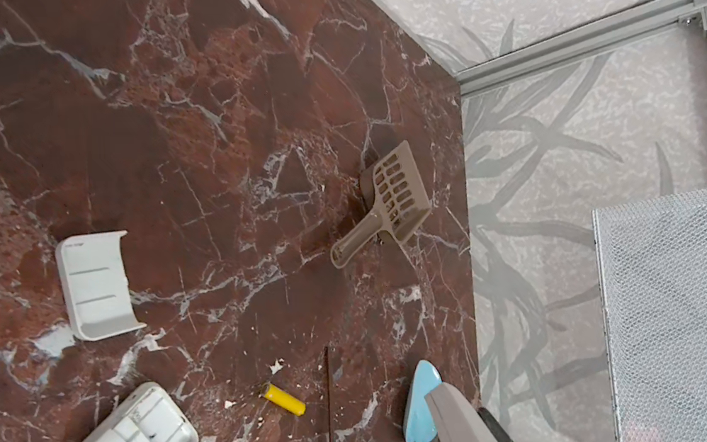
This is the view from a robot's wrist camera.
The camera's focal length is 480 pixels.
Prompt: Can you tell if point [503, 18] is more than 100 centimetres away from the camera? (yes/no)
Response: No

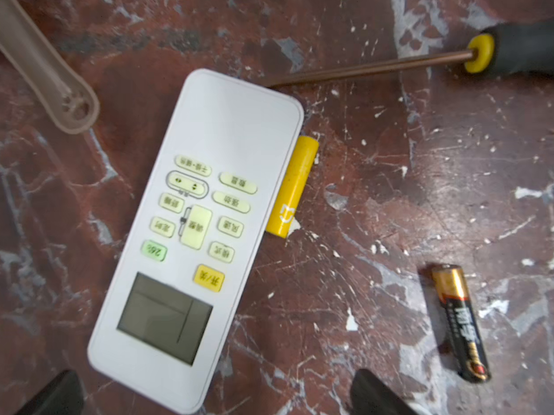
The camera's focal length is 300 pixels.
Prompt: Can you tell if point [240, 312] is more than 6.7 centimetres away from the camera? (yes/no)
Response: Yes

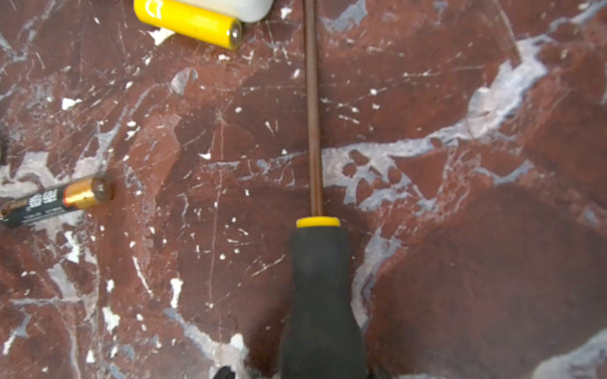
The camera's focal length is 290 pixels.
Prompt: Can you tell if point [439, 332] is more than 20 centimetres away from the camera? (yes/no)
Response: No

